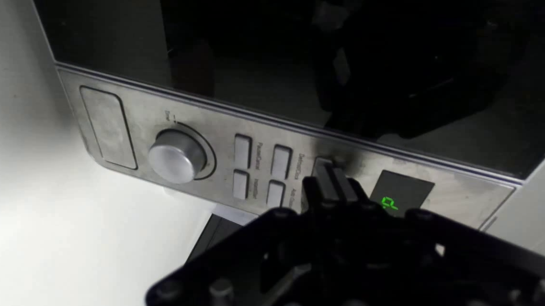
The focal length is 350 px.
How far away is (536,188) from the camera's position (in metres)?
0.69

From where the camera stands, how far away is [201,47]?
15.3cm

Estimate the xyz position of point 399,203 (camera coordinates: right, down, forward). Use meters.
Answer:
(0.064, 0.026, 0.178)

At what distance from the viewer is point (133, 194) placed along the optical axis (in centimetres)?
35.9

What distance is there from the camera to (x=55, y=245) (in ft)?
0.87

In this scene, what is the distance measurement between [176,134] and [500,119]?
0.15m

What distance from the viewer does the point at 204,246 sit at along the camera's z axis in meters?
0.61

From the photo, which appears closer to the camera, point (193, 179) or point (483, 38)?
point (483, 38)

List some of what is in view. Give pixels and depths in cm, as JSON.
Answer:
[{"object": "display", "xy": [401, 191], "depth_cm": 17.3}, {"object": "round knob", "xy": [176, 157], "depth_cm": 19.0}]

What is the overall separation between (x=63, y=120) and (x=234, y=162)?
0.13 meters

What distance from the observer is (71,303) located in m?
0.31

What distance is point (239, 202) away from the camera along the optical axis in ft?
0.72

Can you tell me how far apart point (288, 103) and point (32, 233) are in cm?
20.4

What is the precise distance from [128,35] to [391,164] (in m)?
0.14

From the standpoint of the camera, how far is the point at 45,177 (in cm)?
23.6

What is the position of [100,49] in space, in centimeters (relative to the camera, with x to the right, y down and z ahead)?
(-8.4, -5.0, 17.0)

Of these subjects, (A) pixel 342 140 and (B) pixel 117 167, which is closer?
(A) pixel 342 140

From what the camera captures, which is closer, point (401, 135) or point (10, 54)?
point (401, 135)
